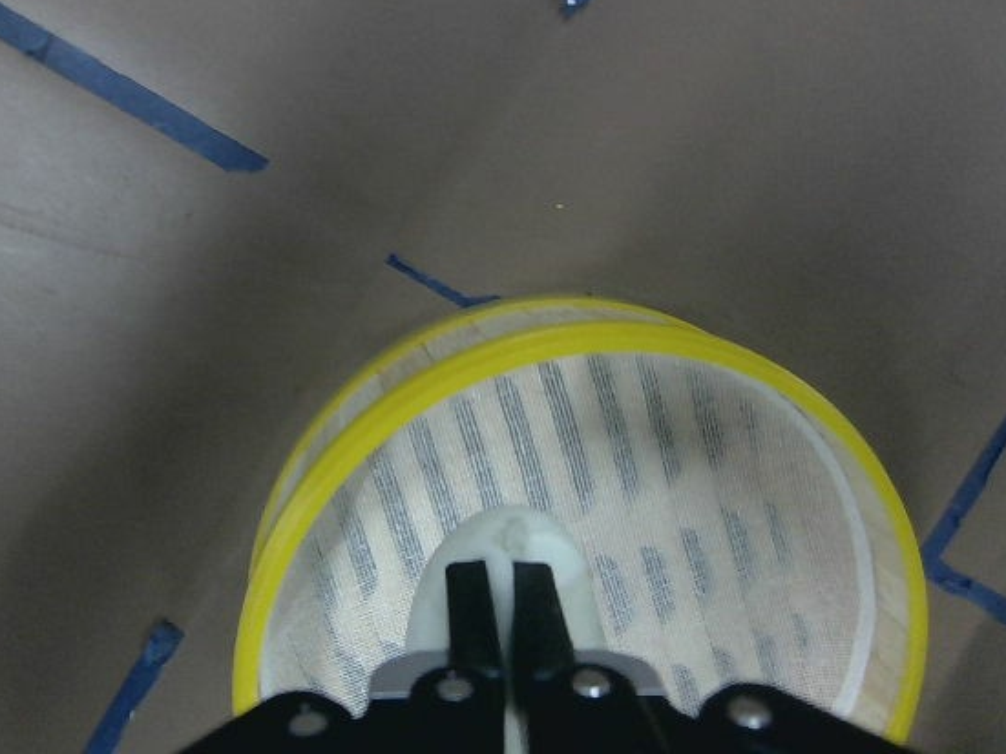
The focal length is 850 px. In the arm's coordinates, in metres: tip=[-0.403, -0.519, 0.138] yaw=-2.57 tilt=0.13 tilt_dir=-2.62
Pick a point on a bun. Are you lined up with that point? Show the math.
Bun: pixel (513, 537)
Spot straight below the gripper: (442, 492)
Gap right in the picture ≈ 0.006 m
Gap up in the picture ≈ 0.013 m, ignoring height (the point only appears below the landing spot because of the viewpoint)
Picture right, in the arm's axes = (cos(yaw), sin(yaw)) = (cos(-2.57), sin(-2.57)) = (-0.841, -0.541)
Picture up, in the arm's axes = (-sin(yaw), cos(yaw)) = (0.541, -0.841)
Move = gap right × picture right + gap up × picture up = 0.006 × (-0.841, -0.541) + 0.013 × (0.541, -0.841) = (0.002, -0.014) m
Target = tip + move = (-0.403, -0.519) + (0.002, -0.014) = (-0.401, -0.533) m
Distance to move = √(0.002² + (-0.014)²) = 0.014 m
Lined up (within 0.02 m)? 0.014 < 0.02, so yes
